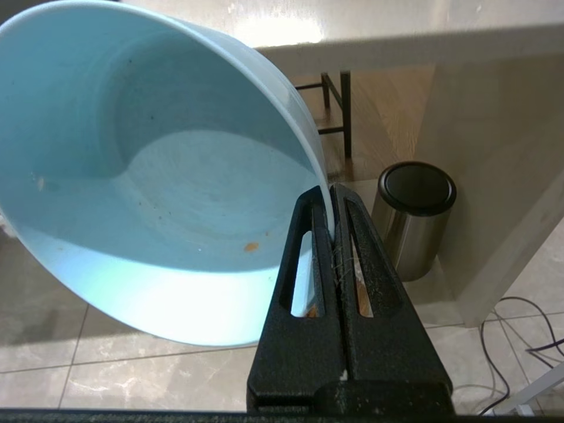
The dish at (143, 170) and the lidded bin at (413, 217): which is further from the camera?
The lidded bin
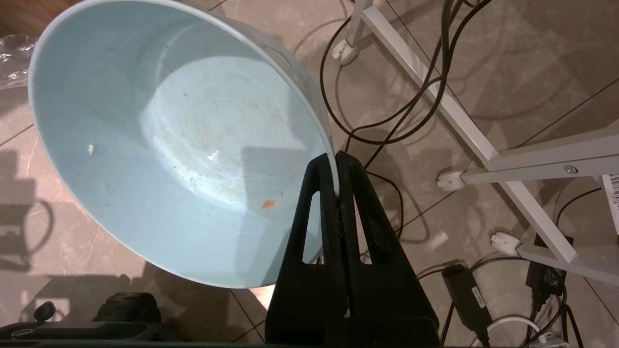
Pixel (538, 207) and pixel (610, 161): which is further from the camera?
Pixel (538, 207)
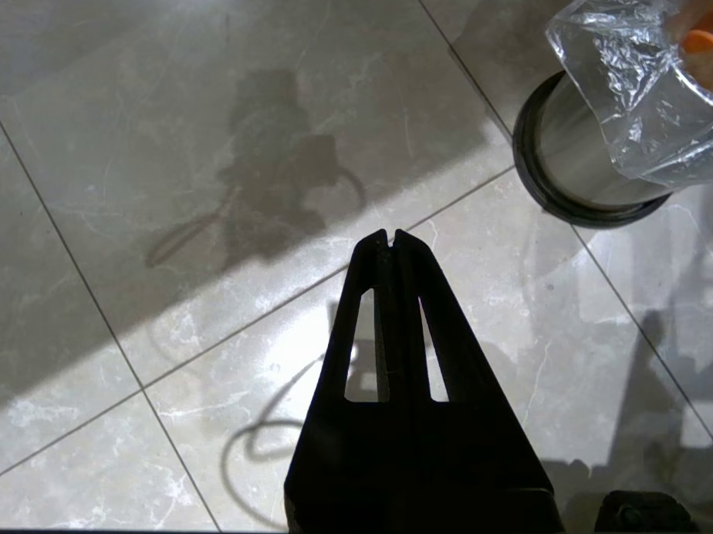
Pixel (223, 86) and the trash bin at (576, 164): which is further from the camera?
Pixel (223, 86)
